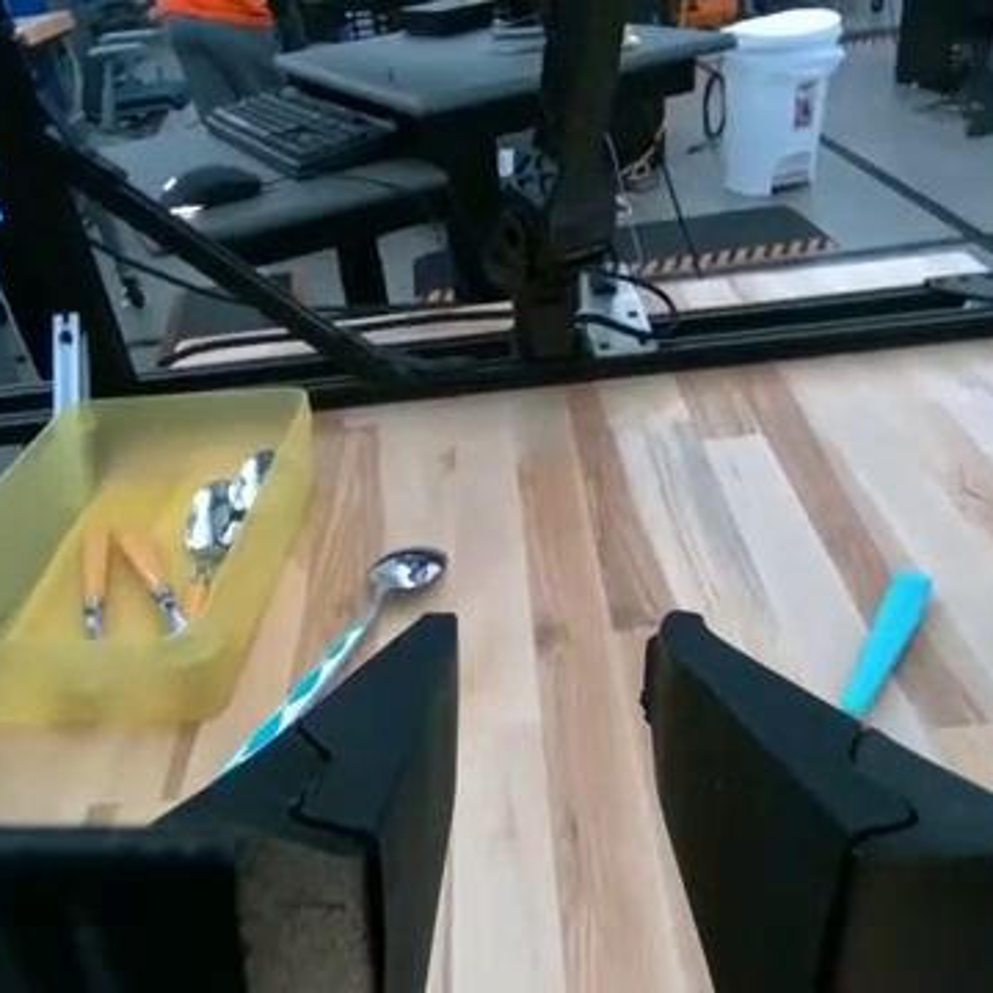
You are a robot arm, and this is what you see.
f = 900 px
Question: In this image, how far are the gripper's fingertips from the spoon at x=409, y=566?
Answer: 438 mm

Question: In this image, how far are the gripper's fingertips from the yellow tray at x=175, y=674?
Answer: 377 mm

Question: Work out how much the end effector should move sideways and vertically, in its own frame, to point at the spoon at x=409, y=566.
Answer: 45 mm to the left / 171 mm down

